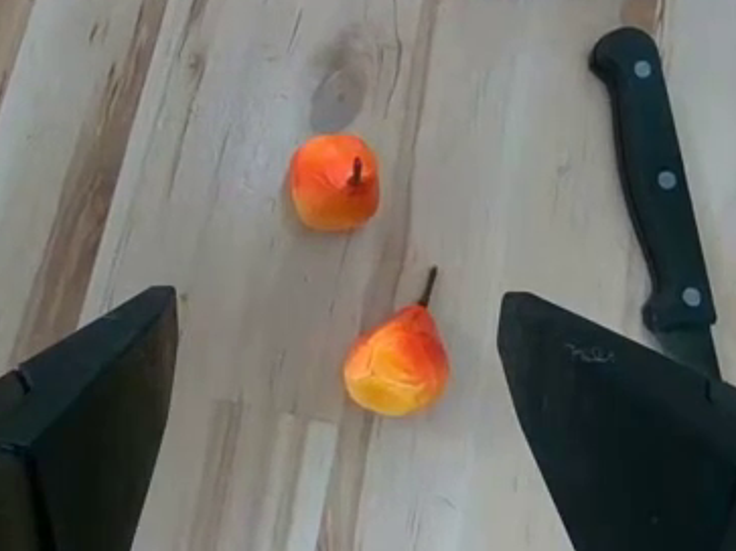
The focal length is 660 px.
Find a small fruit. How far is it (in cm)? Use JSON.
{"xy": [335, 161], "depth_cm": 19.8}
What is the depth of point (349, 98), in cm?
22.9
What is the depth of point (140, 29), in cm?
22.8
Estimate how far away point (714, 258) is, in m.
0.229
